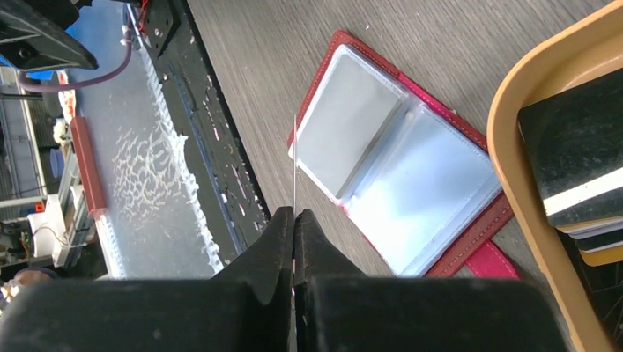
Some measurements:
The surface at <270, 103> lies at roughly 0.331m from the camera.
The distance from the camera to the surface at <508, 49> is 0.190m.
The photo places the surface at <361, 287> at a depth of 0.034m.
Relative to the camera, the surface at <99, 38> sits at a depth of 0.648m.
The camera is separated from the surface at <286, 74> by 0.311m.
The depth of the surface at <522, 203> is 0.157m.
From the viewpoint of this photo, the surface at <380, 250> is 0.252m away.
